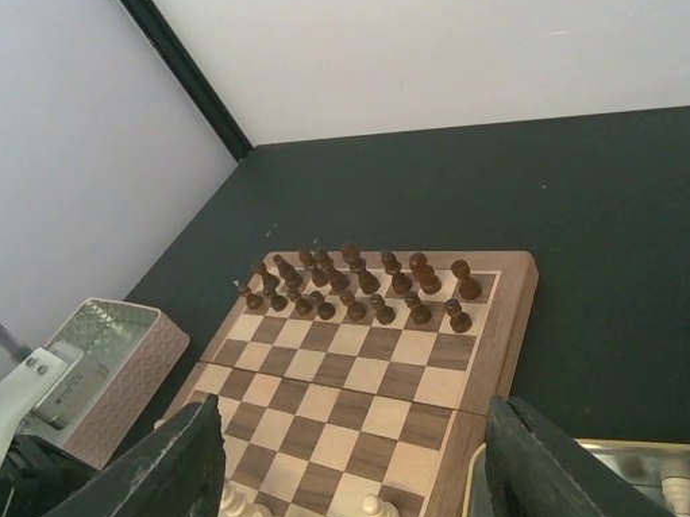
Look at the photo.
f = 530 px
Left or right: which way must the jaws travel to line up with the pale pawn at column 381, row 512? right
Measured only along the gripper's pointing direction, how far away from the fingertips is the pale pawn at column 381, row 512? 13.5 centimetres
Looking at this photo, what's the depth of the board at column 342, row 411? 38.8 centimetres
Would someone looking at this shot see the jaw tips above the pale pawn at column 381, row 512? yes
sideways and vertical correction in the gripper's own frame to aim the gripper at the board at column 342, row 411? left 0.4 centimetres, down 20.8 centimetres
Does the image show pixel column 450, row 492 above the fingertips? no
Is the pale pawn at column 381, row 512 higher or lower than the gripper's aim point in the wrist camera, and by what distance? down 20.1 centimetres
